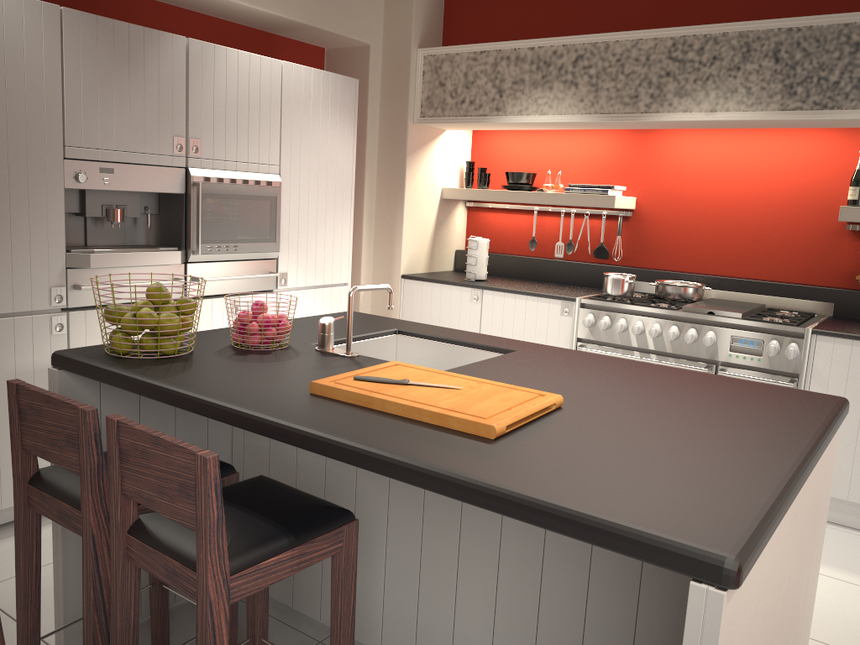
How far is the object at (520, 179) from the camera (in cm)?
545.0
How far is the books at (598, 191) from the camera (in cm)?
507.9
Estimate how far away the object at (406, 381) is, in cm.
201.4
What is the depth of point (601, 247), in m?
5.244
